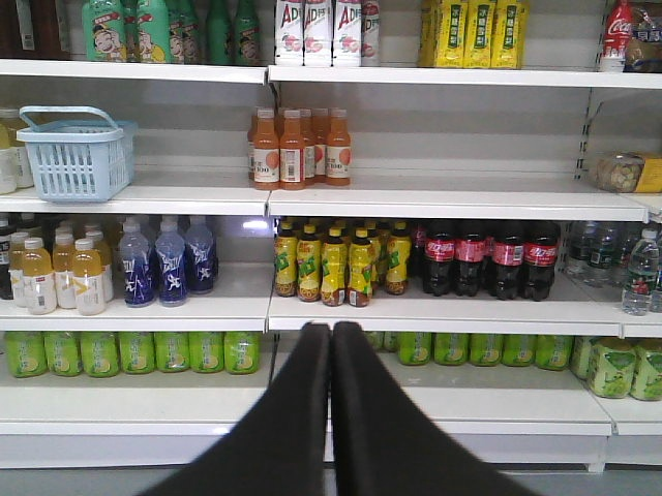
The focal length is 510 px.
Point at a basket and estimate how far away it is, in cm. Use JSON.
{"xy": [76, 155], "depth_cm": 107.6}
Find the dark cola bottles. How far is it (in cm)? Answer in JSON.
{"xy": [486, 257], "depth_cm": 140.1}
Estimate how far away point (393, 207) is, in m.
1.177
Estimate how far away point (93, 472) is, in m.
1.316
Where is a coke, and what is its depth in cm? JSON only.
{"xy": [618, 29], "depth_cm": 112.9}
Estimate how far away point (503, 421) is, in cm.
130.4
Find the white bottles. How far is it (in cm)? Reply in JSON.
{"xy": [326, 29], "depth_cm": 114.5}
